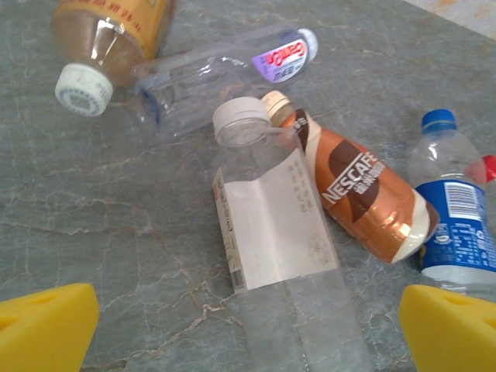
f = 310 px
Query: Am I to the right of the orange label, meaning I should slide left?
Result: yes
Query: How far sideways must you move the gripper to be aligned with the brown bottle @ (x=367, y=198)?
Result: right: 8.5 centimeters
Query: how much further does the gripper need to advance to be level with the brown bottle @ (x=367, y=198)
Result: 12.4 centimeters
Query: Teleop check — nudging the hand 30 centimeters forward, would it still be short of the orange label?
Result: no
